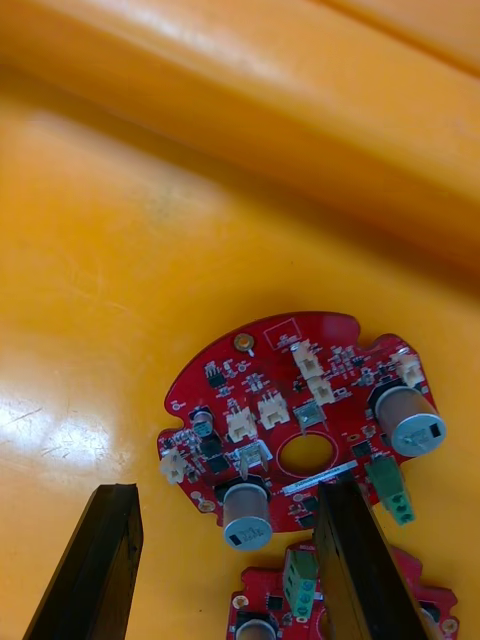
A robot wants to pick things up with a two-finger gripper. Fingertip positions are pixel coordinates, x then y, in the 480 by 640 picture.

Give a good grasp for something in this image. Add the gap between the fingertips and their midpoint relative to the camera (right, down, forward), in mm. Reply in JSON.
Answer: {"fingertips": [[341, 493], [432, 470]], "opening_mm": 32, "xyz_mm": [55, 60, 137]}

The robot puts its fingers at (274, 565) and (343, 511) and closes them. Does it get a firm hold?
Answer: No

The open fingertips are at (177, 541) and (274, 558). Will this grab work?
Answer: No

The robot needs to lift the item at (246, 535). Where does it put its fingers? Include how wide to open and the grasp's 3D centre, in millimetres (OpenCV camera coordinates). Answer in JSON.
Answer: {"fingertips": [[192, 507], [299, 498]], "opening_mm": 38, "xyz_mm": [5, 68, 138]}

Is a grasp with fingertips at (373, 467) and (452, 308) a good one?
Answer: Yes

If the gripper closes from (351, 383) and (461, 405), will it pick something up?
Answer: Yes

